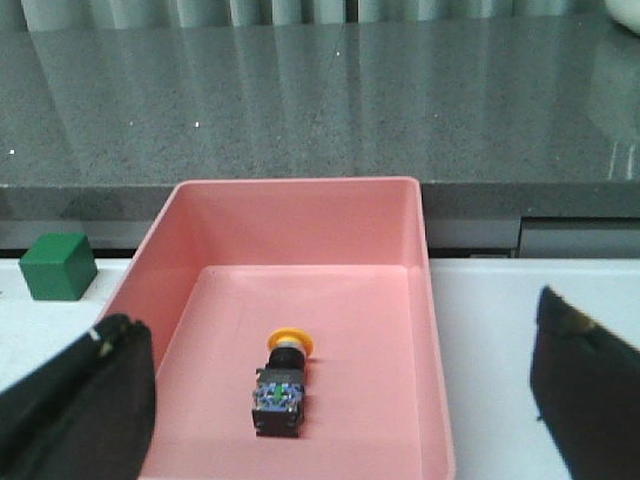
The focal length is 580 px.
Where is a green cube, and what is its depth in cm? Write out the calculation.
Location: (60, 270)
Endpoints: (56, 233), (59, 299)
Size in pixels = √((59 - 56)² + (299 - 233)²) = 66 px
True size ≈ 6.7 cm
Distance from the camera = focal length × true size / size in pixels = 580 × 6.7 / 66 = 58.9 cm
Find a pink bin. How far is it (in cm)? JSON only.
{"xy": [240, 259], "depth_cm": 61.1}
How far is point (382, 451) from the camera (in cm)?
42.0
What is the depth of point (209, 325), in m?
0.54
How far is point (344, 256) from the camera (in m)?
0.60
